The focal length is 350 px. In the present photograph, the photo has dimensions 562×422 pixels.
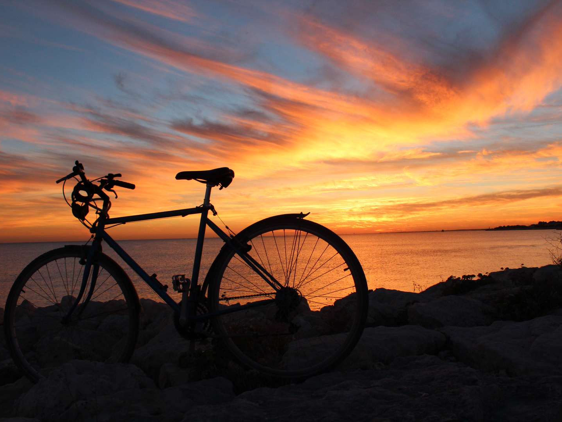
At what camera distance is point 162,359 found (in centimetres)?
385

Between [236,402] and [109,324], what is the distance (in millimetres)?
5467

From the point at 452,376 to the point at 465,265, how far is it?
34.0 meters

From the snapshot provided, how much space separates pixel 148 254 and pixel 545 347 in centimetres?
7584

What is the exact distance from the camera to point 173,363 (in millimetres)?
3589

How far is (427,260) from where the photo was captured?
40.2 m

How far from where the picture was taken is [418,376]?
2462 millimetres

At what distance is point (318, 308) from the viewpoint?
45.1 ft

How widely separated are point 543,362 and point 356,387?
152cm

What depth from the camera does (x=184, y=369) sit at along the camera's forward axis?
3292mm

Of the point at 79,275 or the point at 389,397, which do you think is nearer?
the point at 389,397

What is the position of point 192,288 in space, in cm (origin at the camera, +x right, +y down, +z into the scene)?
(-79, 70, 312)

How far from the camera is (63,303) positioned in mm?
8981

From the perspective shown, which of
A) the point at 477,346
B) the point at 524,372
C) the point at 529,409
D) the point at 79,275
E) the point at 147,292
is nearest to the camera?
the point at 529,409

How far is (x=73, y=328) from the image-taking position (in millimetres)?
3492

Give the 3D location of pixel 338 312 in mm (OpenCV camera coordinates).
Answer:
(794, 1404, 4740)

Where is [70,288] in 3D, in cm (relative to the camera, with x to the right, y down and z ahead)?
(-1034, 385, 1723)

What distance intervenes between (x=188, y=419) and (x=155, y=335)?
4.32 m

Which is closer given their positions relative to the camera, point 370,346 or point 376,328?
point 370,346

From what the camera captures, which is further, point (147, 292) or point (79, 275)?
point (147, 292)

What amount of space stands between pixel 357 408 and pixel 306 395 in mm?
522

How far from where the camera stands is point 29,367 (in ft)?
11.1

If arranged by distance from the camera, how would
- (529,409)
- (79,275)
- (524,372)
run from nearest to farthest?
(529,409) < (524,372) < (79,275)
